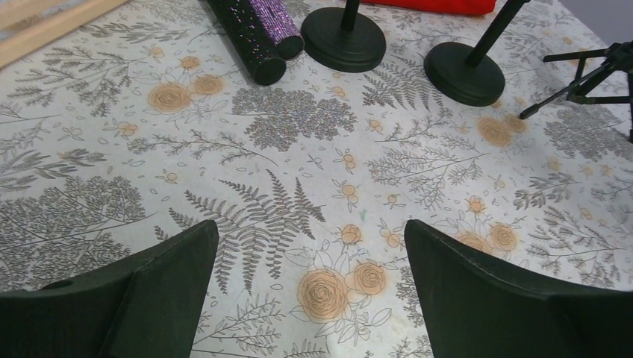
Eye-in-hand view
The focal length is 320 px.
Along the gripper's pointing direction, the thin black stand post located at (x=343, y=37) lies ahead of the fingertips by 31 cm.
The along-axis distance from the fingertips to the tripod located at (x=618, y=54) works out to 27 cm.
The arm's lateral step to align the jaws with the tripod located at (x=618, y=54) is 35 cm to the right.
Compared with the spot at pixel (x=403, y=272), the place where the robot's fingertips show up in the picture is higher.
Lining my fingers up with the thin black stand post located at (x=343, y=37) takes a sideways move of 3 cm to the right.
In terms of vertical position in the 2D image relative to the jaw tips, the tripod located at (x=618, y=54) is further up.
